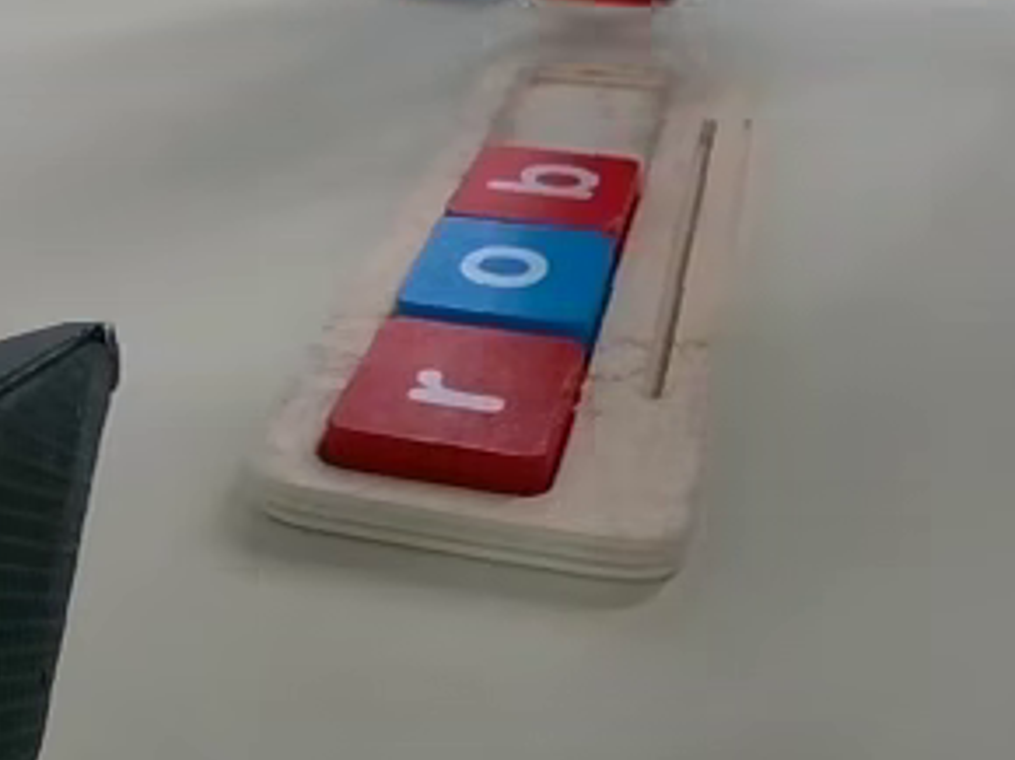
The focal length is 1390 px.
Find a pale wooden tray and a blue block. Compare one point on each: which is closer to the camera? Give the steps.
Pale wooden tray: pixel (610, 516), depth ~ 16.9 cm
Blue block: pixel (526, 278), depth ~ 21.4 cm
Depths: 16.9 < 21.4
Closer to the camera: pale wooden tray
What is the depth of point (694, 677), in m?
0.155
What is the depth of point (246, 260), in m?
0.241
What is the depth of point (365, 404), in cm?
18.3
